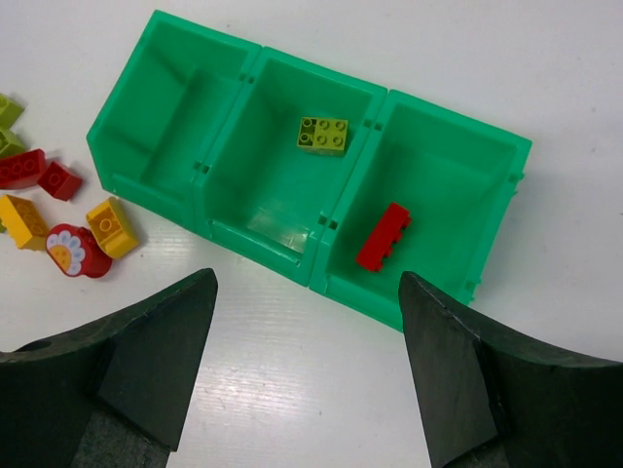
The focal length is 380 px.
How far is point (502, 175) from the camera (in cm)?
30.1
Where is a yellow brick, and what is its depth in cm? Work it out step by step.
Location: (113, 233)
Edges: (99, 205), (124, 254)
Size in pixels = √((124 − 99)² + (254 − 205)²) = 55 px
Actual size ≈ 5.8 cm
Distance = focal length × actual size / size in pixels = 380 × 5.8 / 55 = 40.1 cm
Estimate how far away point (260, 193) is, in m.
0.395
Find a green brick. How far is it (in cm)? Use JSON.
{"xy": [12, 109], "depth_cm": 45.0}
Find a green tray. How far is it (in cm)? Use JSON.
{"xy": [193, 134], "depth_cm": 41.9}
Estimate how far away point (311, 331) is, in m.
0.369
